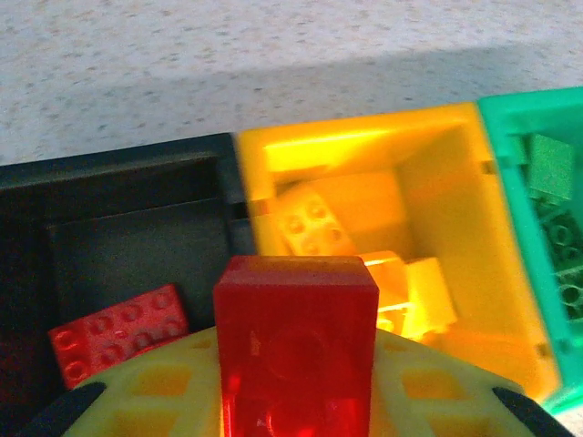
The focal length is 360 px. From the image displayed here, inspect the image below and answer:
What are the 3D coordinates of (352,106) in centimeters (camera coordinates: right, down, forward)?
(4.4, -7.9, 25.1)

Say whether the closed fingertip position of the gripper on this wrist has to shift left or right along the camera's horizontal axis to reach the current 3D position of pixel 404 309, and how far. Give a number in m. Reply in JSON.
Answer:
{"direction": "right", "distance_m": 0.057}

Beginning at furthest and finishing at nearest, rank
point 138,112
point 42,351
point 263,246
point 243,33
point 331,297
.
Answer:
point 243,33, point 138,112, point 42,351, point 263,246, point 331,297

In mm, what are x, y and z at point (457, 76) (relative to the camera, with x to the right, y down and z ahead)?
(128, -109, 270)

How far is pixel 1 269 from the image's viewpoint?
153 millimetres

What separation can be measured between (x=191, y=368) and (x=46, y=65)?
0.238 metres

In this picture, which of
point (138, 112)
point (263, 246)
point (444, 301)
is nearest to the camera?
point (263, 246)

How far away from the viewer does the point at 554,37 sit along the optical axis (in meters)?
0.291

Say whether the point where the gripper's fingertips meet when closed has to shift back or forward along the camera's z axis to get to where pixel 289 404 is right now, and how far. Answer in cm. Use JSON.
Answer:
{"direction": "back", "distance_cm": 2.9}

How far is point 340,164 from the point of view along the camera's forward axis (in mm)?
206

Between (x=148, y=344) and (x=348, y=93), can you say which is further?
(x=348, y=93)

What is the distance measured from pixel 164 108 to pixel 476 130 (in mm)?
184

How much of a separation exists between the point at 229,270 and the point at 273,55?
0.220 metres

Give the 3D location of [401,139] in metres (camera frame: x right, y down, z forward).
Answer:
(0.056, -0.040, 0.181)

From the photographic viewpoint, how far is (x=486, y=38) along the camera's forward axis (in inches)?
11.01

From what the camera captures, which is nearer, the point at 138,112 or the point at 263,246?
the point at 263,246

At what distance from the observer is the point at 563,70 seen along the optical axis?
11.32 inches

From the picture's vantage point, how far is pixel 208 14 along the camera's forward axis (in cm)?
24.4

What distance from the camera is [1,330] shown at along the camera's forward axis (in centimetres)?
14.6

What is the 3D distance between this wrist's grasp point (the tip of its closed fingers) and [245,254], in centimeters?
6.0

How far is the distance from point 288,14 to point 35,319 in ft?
0.806

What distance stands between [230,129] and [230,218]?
0.106m

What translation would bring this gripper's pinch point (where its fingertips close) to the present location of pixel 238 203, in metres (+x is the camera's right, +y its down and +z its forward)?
(-0.023, -0.040, 0.055)

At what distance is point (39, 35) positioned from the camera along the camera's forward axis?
0.222m

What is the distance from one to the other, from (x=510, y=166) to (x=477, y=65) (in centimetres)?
14.5

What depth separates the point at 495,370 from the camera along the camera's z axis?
0.185 metres

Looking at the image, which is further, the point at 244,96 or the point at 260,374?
the point at 244,96
